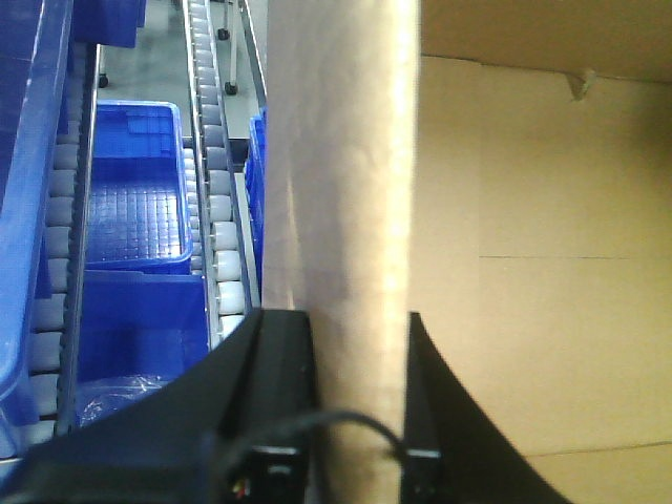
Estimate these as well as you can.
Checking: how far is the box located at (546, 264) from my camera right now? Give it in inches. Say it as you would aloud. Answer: Fourteen inches.
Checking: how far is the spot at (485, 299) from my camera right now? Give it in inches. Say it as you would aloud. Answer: Thirteen inches.
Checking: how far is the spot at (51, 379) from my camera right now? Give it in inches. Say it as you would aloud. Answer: Sixteen inches.
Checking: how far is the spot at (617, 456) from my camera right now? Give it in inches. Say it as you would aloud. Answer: Thirteen inches.
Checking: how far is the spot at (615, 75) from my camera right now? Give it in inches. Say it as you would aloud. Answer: Fourteen inches.
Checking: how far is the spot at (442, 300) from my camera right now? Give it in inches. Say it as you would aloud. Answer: Thirteen inches.
